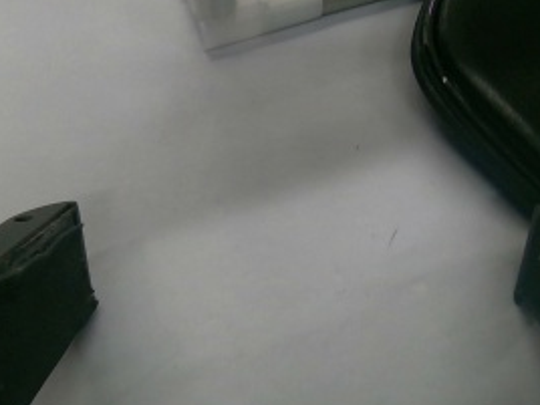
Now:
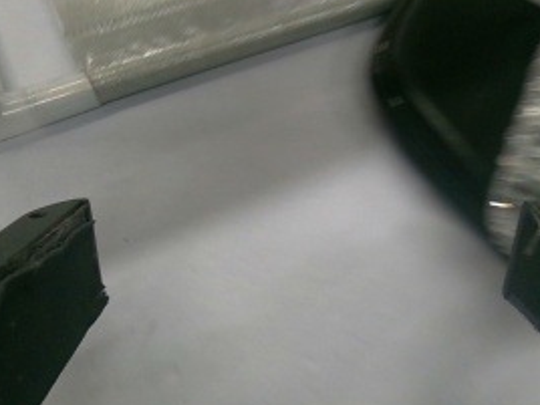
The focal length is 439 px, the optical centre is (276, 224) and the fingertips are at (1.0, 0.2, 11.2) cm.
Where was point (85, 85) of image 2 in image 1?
out of view
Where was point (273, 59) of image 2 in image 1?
out of view
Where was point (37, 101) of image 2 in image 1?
[269, 4]
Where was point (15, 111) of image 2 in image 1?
[247, 13]
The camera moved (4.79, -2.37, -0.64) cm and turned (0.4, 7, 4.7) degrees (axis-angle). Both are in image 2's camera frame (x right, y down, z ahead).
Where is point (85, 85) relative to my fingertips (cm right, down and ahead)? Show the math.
Same point in image 1: out of view, so can't triangulate
Estimated depth ≈ 13.1 cm
Right of the camera = (x − centre x) × depth / focal length = (85 − 276) × 13.1 / 439 = -5.7 cm
Down from the camera = (y − centre y) × depth / focal length = (85 − 224) × 13.1 / 439 = -4.1 cm
Offset = (right, down, depth) − fingertips = (-5.7, -4.1, 13.1) − (1.0, 0.2, 11.2) = (-6.7, -4.3, 1.9) cm
Between the fingers? no
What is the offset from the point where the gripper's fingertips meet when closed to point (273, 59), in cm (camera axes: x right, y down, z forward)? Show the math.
Same point in image 1: out of view, so can't triangulate
Estimated depth ≈ 15.1 cm
Right of the camera = (x − centre x) × depth / focal length = (273 − 276) × 15.1 / 439 = -0.1 cm
Down from the camera = (y − centre y) × depth / focal length = (59 − 224) × 15.1 / 439 = -5.7 cm
Offset = (right, down, depth) − fingertips = (-0.1, -5.7, 15.1) − (1.0, 0.2, 11.2) = (-1.1, -5.9, 3.9) cm
Between the fingers? no
